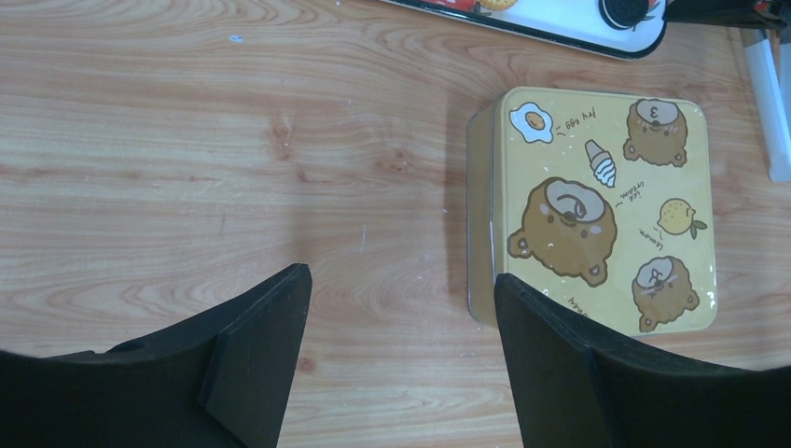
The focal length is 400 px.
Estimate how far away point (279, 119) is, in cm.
30.1
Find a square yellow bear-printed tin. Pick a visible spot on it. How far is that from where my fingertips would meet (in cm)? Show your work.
Where the fingertips would meet: pixel (400, 278), depth ≈ 14.9 cm
Square yellow bear-printed tin: pixel (591, 217), depth ≈ 29.2 cm
Forward = object depth − fingertip depth = 29.2 − 14.9 = 14.3 cm
Right of the fingertips ≈ 13.9 cm
Down from the fingertips ≈ -2.7 cm
Distance = √(forward² + right² + down²) = √(14.3² + 13.9² + (-2.7)²) = 20.1 cm
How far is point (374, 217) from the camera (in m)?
0.318
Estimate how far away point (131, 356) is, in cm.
6.5
